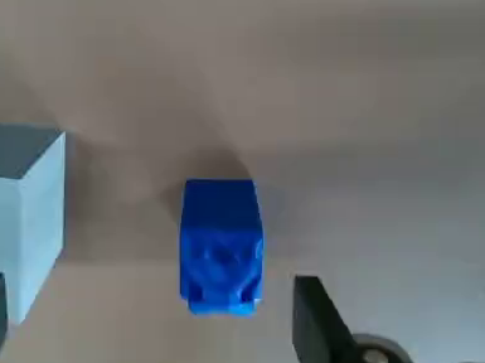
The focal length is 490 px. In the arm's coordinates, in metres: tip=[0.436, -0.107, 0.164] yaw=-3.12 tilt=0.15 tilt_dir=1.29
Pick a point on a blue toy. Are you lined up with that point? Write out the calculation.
Blue toy: pixel (222, 227)
Where the gripper would land: (181, 133)
Offset right in the image ≈ 0.024 m
Offset up in the image ≈ -0.032 m
Image right, in the arm's axes = (cos(yaw), sin(yaw)) = (cos(-3.12), sin(-3.12)) = (-1.000, -0.022)
Image up, in the arm's axes = (-sin(yaw), cos(yaw)) = (0.022, -1.000)
Move = offset right × image right + offset up × image up = 0.024 × (-1.000, -0.022) + (-0.032) × (0.022, -1.000) = (-0.025, 0.031) m
Goal = tip + move = (0.436, -0.107) + (-0.025, 0.031) = (0.411, -0.076) m
Distance to move = √((-0.025)² + 0.031²) = 0.040 m
Lined up (within 0.02 m)? 0.040 ≥ 0.02, so no
